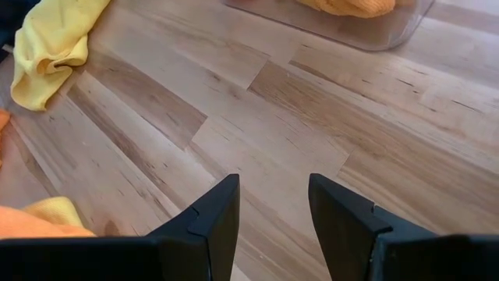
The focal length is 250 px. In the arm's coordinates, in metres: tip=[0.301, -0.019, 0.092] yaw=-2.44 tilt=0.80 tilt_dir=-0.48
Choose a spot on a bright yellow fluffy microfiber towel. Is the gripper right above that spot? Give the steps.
Bright yellow fluffy microfiber towel: pixel (51, 50)
Going straight down, the gripper lands at: (316, 209)
Offset right in the image ≈ -0.344 m
Offset up in the image ≈ 0.228 m
Image right, in the arm's axes = (cos(yaw), sin(yaw)) = (cos(-2.44), sin(-2.44)) = (-0.764, -0.645)
Image up, in the arm's axes = (-sin(yaw), cos(yaw)) = (0.645, -0.764)
Move = offset right · image right + offset up · image up = -0.344 · (-0.764, -0.645) + 0.228 · (0.645, -0.764) = (0.410, 0.048) m
Goal = tip + move = (0.301, -0.019) + (0.410, 0.048) = (0.711, 0.029) m
Length of the move = √(0.410² + 0.048²) = 0.413 m
Lined up (within 0.02 m)? 0.413 ≥ 0.02, so no
